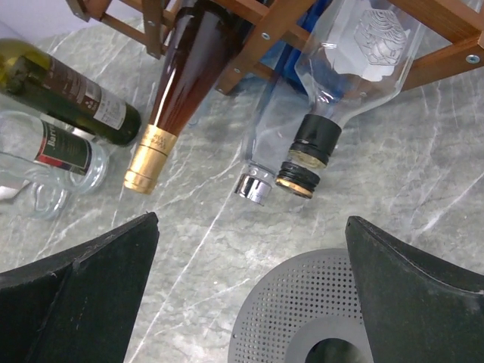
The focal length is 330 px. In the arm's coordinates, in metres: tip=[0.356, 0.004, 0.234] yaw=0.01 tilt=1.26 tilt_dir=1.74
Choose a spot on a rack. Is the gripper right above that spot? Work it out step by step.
Rack: pixel (467, 26)
Spot straight below the gripper: (336, 258)
Error right in the picture ≈ 0.111 m
Error up in the picture ≈ 0.113 m
Picture right, in the arm's axes = (cos(yaw), sin(yaw)) = (cos(0.01), sin(0.01)) = (1.000, 0.010)
Picture up, in the arm's axes = (-sin(yaw), cos(yaw)) = (-0.010, 1.000)
Move = error right * picture right + error up * picture up = 0.111 * (1.000, 0.010) + 0.113 * (-0.010, 1.000) = (0.110, 0.114) m
New position = tip + move = (0.356, 0.004) + (0.110, 0.114) = (0.466, 0.118) m
Distance to move = sqrt(0.110^2 + 0.114^2) = 0.158 m
Lined up (within 0.02 m)? 0.158 >= 0.02, so no
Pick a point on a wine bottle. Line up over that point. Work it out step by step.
Wine bottle: pixel (204, 44)
Spot straight below the gripper: (336, 258)
Error right in the picture ≈ -0.082 m
Error up in the picture ≈ 0.183 m
Picture right, in the arm's axes = (cos(yaw), sin(yaw)) = (cos(0.01), sin(0.01)) = (1.000, 0.010)
Picture up, in the arm's axes = (-sin(yaw), cos(yaw)) = (-0.010, 1.000)
Move = error right * picture right + error up * picture up = -0.082 * (1.000, 0.010) + 0.183 * (-0.010, 1.000) = (-0.084, 0.182) m
New position = tip + move = (0.356, 0.004) + (-0.084, 0.182) = (0.272, 0.186) m
Distance to move = sqrt((-0.084)^2 + 0.182^2) = 0.200 m
Lined up before the move (within 0.02 m)? 0.200 >= 0.02, so no
